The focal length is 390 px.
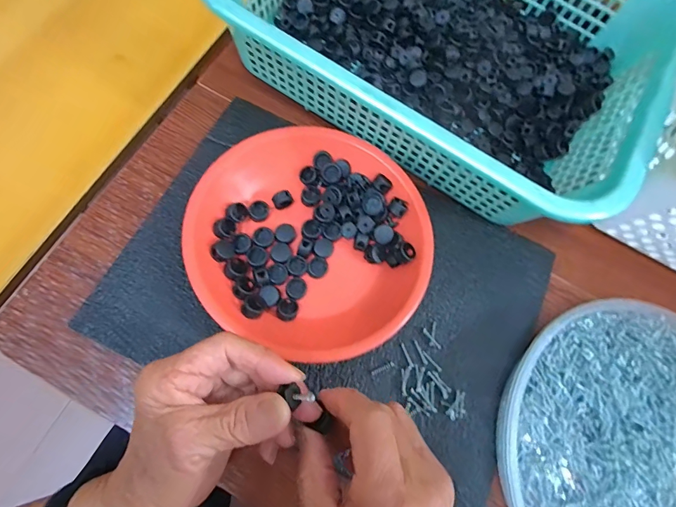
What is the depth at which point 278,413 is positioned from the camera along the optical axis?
7.82 inches

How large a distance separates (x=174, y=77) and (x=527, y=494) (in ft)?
1.660

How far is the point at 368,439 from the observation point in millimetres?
185

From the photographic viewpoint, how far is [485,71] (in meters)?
0.391

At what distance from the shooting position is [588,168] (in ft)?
1.127

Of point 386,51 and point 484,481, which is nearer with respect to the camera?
point 484,481

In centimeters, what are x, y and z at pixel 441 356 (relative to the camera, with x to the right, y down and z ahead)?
(8.5, 8.5, 32.5)

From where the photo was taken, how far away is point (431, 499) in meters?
0.178

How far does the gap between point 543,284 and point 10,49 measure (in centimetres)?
59.3

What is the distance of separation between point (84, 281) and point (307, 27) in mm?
315

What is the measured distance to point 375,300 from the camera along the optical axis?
31.8 centimetres

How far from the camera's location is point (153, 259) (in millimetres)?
311

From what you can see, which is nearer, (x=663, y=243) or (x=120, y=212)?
(x=120, y=212)

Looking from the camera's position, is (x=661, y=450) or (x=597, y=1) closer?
(x=661, y=450)

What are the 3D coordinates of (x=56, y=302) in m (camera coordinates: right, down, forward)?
(-0.221, 0.038, 0.296)

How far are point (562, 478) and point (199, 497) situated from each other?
10.49 inches

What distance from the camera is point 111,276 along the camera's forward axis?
301 mm

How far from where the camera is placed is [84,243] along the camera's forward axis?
1.017 feet

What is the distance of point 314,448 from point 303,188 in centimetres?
21.2

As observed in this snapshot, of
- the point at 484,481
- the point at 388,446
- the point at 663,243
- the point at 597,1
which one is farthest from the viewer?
the point at 597,1

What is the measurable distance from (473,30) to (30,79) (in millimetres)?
458

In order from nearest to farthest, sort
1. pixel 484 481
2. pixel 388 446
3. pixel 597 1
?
pixel 388 446 < pixel 484 481 < pixel 597 1

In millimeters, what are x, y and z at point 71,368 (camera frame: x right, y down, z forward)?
(-200, 87, 284)
